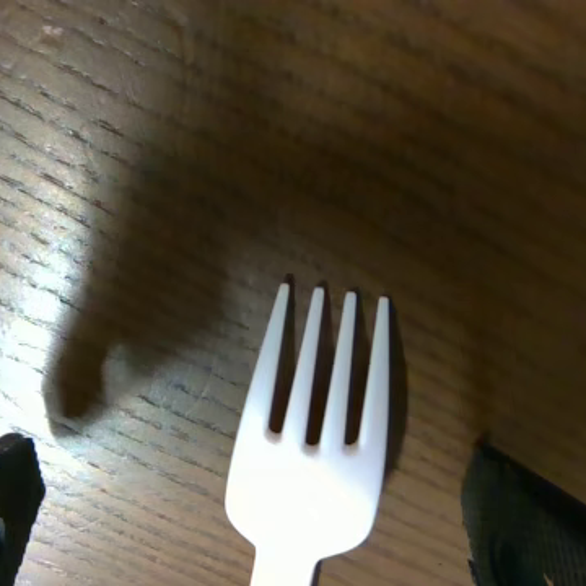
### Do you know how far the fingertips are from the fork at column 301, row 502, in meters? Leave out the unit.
0.012

